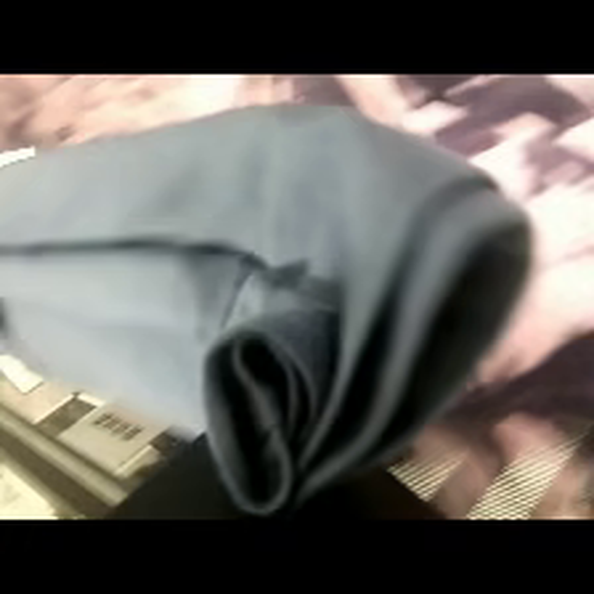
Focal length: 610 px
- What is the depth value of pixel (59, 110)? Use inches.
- 10.7 in.
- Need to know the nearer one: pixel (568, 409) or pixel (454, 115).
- Pixel (454, 115).
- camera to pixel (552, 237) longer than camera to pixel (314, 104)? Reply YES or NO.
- NO.
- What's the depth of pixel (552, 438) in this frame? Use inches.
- 7.2 in.
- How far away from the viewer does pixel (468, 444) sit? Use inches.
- 8.3 in.
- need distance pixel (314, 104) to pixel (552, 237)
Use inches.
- 2.8 in.
